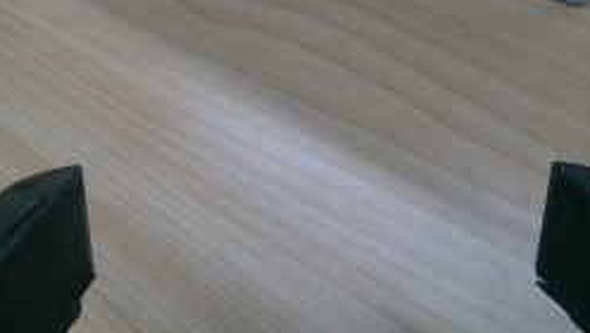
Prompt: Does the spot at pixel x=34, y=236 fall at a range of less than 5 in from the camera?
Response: Yes.

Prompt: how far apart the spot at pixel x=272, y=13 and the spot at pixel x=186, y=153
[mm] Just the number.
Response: 62

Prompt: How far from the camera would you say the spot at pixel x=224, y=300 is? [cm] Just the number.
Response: 13

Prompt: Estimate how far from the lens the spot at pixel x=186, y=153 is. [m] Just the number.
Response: 0.15

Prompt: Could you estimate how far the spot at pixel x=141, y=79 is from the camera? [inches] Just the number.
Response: 7

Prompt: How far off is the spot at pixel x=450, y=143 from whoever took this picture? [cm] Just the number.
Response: 16

